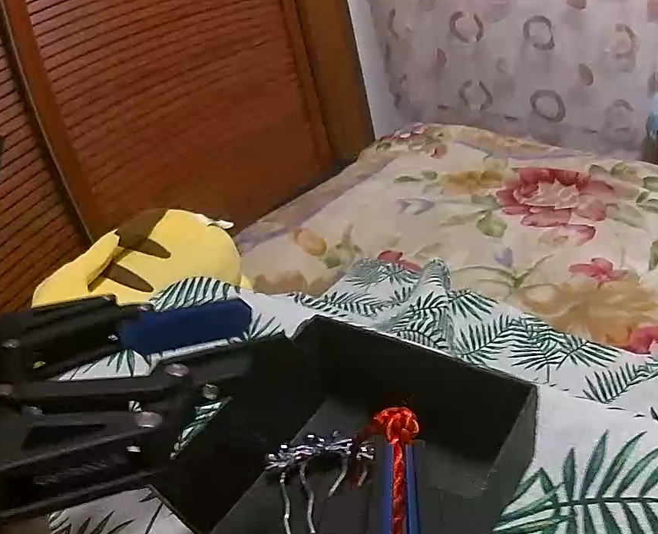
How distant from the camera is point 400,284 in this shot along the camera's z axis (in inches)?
31.78

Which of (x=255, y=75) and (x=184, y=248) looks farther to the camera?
(x=255, y=75)

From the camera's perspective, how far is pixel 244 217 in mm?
1192

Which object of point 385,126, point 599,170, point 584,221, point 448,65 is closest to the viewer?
point 584,221

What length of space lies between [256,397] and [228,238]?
56.4cm

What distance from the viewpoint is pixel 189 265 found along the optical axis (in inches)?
27.84

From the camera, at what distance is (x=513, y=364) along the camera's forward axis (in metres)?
0.596

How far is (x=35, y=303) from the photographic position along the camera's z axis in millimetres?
612

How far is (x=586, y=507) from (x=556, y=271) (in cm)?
64.6

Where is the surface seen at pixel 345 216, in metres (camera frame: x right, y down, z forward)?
(0.034, -0.110, 1.030)

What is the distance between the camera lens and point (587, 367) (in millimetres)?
552

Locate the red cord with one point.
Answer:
(397, 473)

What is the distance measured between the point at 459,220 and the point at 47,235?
2.800 ft

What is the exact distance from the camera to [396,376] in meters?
0.228

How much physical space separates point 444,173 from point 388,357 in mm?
1000

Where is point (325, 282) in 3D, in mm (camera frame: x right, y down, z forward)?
(-6, 29, 872)

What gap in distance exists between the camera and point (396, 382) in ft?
0.754

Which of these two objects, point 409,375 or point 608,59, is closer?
point 409,375
